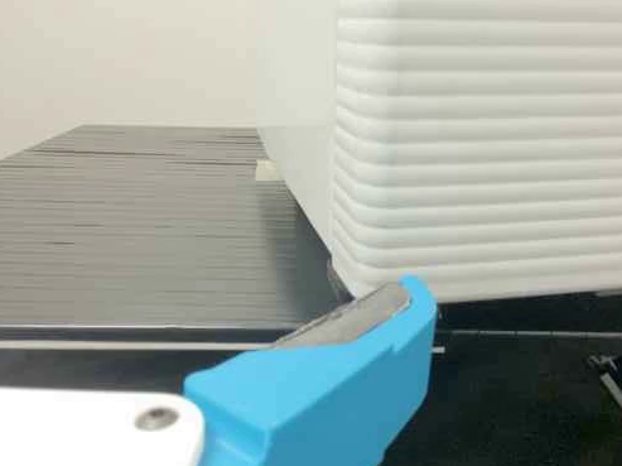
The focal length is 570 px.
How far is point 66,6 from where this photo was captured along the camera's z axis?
0.573 metres

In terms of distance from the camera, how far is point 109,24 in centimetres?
57.7

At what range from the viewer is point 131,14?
57.3 centimetres

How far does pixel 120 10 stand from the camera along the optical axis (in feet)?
1.876
